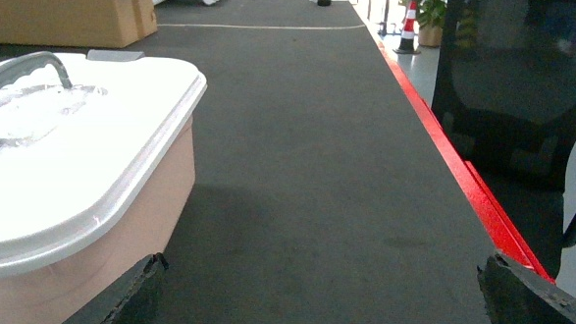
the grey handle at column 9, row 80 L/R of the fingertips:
left
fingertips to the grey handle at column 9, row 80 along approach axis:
24.2 centimeters
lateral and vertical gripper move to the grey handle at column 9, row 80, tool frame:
left by 24.3 centimeters and down by 2.3 centimeters
